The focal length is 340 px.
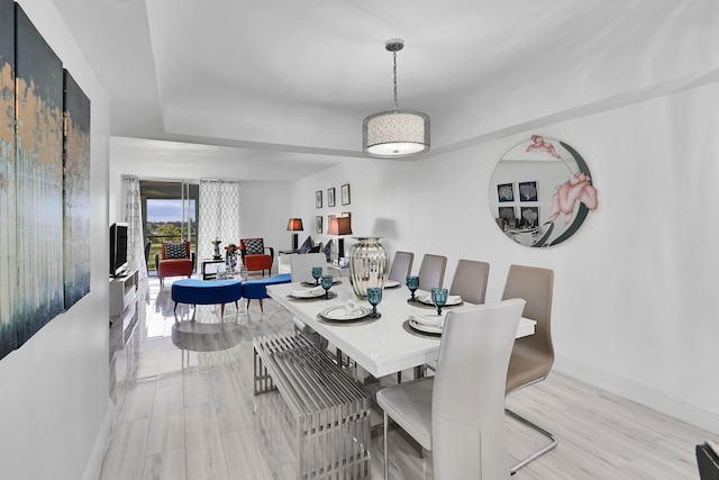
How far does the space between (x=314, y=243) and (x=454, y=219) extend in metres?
4.44

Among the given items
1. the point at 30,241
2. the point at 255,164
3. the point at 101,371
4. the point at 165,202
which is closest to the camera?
the point at 30,241

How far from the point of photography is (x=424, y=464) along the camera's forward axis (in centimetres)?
177

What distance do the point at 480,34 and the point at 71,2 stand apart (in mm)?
2089

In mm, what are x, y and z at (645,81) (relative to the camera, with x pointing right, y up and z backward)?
(1782, 987, -2111)

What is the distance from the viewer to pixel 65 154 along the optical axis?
125 cm

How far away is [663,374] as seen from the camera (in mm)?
2289

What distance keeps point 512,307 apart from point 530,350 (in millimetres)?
932

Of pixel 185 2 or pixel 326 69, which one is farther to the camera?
pixel 326 69

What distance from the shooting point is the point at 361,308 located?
1.91 m

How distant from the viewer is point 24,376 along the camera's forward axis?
991mm

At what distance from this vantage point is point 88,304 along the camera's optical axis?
1.71 m

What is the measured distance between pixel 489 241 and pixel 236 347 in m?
2.82

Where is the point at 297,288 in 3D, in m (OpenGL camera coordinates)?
(-0.48, -0.37, -2.61)

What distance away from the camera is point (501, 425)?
4.88 ft

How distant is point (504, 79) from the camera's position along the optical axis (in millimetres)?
2877

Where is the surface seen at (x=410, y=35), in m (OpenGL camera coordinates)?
(0.33, 1.30, -2.16)

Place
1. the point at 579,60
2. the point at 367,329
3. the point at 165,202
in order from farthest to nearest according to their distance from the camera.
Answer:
the point at 165,202 > the point at 579,60 > the point at 367,329

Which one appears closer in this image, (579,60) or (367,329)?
(367,329)

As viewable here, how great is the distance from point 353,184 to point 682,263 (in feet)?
15.0

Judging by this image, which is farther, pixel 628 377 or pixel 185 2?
pixel 628 377

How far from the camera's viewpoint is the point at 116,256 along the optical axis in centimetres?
452

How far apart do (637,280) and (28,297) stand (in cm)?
327
